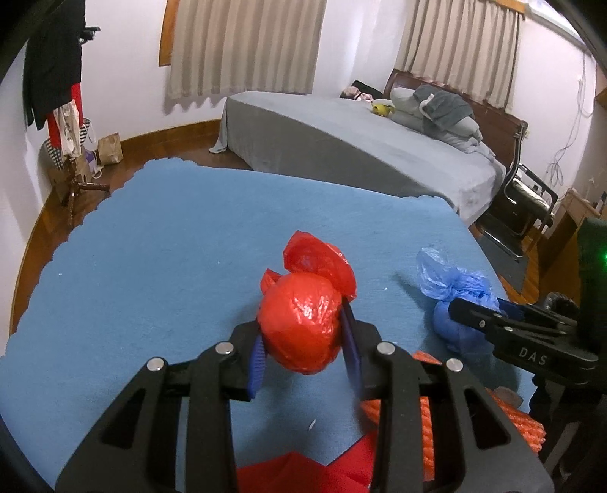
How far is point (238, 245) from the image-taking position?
0.737 ft

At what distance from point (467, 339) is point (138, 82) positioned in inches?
93.51

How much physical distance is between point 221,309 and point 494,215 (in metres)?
2.385

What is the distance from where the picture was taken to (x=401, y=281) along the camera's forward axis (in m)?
0.220

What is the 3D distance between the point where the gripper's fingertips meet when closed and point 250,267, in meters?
0.092

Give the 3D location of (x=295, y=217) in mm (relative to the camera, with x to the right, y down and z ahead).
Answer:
(-11, -37, 270)

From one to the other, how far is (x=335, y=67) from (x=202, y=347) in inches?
125.98

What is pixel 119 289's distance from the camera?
160mm

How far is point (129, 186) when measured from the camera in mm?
286

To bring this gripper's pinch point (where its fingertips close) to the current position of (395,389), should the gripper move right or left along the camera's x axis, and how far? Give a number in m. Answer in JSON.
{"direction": "right", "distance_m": 0.024}

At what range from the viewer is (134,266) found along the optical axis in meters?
0.182

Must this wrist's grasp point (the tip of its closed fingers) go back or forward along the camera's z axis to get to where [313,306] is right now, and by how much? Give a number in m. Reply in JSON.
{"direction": "back", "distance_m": 0.047}

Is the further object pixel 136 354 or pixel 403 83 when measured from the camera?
pixel 403 83

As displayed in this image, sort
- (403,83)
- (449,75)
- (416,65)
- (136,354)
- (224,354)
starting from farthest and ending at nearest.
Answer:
1. (403,83)
2. (416,65)
3. (449,75)
4. (136,354)
5. (224,354)

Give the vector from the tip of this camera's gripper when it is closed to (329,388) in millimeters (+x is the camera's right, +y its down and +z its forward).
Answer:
(17, 59, 7)

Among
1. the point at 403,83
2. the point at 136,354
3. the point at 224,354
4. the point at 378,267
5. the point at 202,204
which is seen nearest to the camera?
the point at 224,354

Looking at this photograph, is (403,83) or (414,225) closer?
(414,225)

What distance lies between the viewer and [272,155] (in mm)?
1226

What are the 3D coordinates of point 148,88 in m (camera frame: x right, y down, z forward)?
(-1.349, -1.374, 1.295)

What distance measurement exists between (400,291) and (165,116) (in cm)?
229.5

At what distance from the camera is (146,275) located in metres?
0.178

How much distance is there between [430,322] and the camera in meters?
0.186

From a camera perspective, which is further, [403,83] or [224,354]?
[403,83]

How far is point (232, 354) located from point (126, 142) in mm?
2310

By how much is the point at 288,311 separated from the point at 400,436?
0.180 ft

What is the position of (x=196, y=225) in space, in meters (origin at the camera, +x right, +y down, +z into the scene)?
(-0.121, -0.027, 0.238)

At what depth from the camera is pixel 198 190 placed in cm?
29.0
